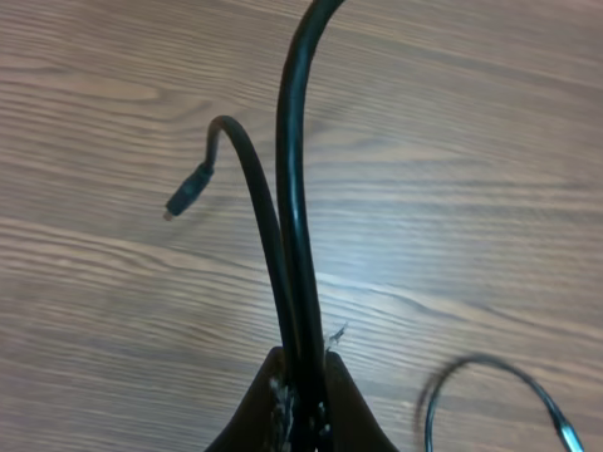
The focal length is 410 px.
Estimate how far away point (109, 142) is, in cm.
31.2
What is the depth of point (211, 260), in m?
0.306
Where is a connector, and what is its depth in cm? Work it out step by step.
Location: (194, 183)
Edges: (167, 219), (210, 165)
Apparent size = √((210 − 167)² + (219 − 165)²) = 69 px
True size ≈ 5.2 cm
Distance from the camera = focal length × true size ÷ apparent size = 410 × 5.2 ÷ 69 = 30.9 cm
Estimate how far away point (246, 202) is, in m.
0.316
